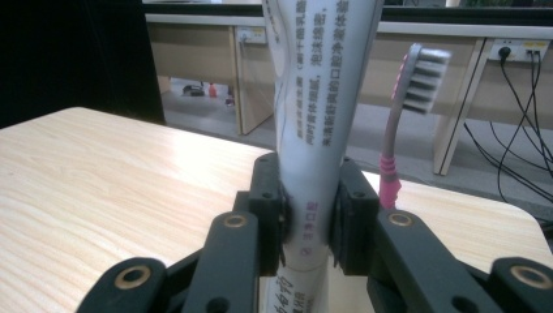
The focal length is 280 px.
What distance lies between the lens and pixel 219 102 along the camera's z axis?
248.9cm

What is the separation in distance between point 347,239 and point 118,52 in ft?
4.85

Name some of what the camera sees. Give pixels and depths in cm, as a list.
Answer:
- tube [320,118]: 6.6 cm
- pink-and-grey toothbrush [393,123]: 14.0 cm

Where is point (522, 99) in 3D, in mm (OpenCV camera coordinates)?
(985, -229, 1127)

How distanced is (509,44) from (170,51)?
71.71 inches

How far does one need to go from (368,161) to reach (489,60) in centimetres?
71.3

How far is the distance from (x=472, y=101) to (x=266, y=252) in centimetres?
147.0

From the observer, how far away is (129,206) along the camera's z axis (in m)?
0.32

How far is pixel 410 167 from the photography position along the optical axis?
1539 mm

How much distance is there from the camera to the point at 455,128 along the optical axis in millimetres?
1325

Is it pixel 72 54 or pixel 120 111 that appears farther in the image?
pixel 120 111

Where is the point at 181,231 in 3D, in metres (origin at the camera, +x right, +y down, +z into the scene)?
(-0.094, 0.075, 0.283)

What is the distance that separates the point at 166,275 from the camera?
0.06 metres

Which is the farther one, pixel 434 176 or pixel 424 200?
pixel 434 176

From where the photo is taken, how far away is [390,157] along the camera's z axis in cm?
14.7

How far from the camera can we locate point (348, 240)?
0.08 meters

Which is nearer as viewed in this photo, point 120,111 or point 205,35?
point 120,111

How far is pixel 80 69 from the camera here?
122.9cm
